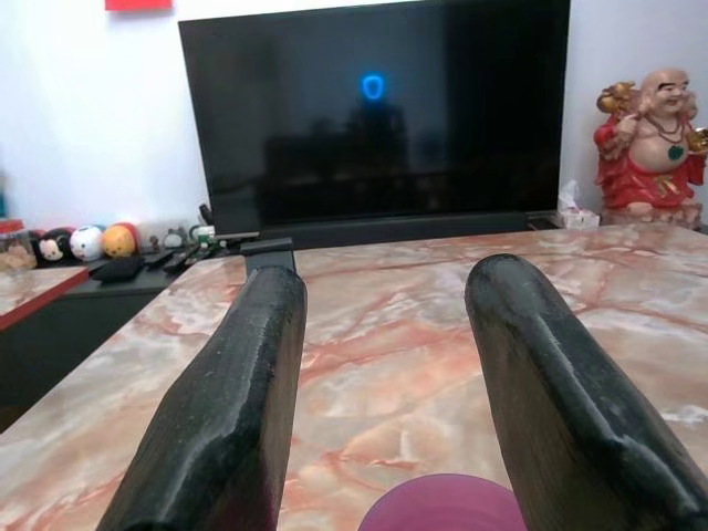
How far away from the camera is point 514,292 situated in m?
0.090

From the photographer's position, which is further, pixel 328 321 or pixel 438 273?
pixel 438 273

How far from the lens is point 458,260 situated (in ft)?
2.339

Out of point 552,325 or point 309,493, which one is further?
point 309,493

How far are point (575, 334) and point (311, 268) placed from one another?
26.71 inches

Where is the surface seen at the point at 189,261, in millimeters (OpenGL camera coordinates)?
(-462, 18, -1266)

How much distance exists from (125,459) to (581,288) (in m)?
0.522

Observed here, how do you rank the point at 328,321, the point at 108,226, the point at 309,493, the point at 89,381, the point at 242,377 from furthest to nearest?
the point at 108,226 > the point at 328,321 > the point at 89,381 > the point at 309,493 > the point at 242,377

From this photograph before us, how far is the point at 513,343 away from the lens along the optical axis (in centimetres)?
7.9

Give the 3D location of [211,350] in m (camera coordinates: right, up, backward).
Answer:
(-0.022, -0.013, -0.069)

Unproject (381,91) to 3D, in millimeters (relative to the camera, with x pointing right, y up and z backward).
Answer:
(74, 485, -1230)

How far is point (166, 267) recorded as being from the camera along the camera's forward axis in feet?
4.056

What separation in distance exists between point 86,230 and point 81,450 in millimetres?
1276

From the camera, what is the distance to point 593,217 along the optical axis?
4.293 ft

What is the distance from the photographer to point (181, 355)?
48.7 cm

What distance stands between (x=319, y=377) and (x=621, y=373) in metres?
0.372

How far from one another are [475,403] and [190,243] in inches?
50.78

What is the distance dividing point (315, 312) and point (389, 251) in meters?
0.271

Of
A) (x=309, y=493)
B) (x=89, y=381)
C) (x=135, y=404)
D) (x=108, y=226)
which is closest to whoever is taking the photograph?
(x=309, y=493)

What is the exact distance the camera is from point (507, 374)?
8.4 cm

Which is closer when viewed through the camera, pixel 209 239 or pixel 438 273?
pixel 438 273

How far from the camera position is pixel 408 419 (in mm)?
351

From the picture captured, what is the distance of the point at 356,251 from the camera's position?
81.4 cm
